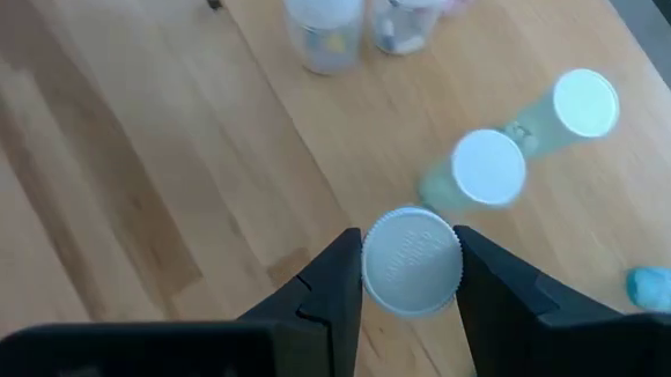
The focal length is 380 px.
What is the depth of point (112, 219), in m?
0.303
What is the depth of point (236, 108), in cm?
33.0
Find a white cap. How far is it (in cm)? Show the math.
Pixel: (411, 253)
Endpoints: (412, 207), (412, 317)
Apparent size = 317 - 207 = 110 px
Physical size ≈ 2.7 cm
Distance from the camera = focal length · physical size / apparent size = 380 · 2.7 / 110 = 9.3 cm
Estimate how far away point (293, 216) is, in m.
0.321
